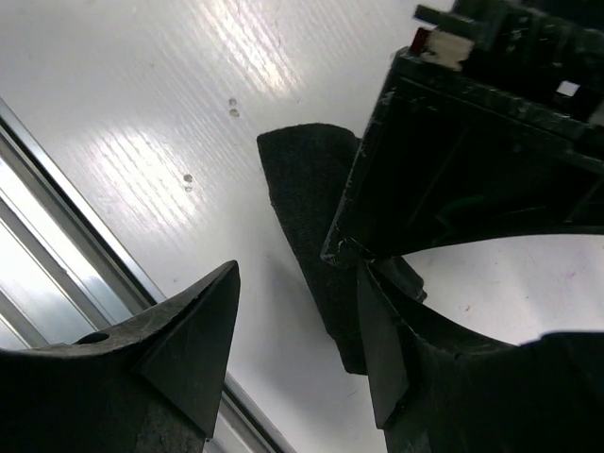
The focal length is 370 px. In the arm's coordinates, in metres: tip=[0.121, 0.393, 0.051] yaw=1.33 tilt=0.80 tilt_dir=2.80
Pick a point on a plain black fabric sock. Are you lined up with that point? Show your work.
Plain black fabric sock: pixel (307, 159)
Where the gripper would land, going straight down: (294, 262)
Gap right in the image ≈ 0.006 m
Gap up in the image ≈ 0.045 m
Image right, in the arm's axes = (cos(yaw), sin(yaw)) = (cos(1.33), sin(1.33)) = (0.238, 0.971)
Image up, in the arm's axes = (-sin(yaw), cos(yaw)) = (-0.971, 0.238)
Move = gap right · image right + gap up · image up = 0.006 · (0.238, 0.971) + 0.045 · (-0.971, 0.238) = (-0.042, 0.017) m
New position = tip + move = (0.121, 0.393) + (-0.042, 0.017) = (0.079, 0.410) m
Length of the move = √((-0.042)² + 0.017²) = 0.045 m
Lined up (within 0.02 m)? 0.045 ≥ 0.02, so no
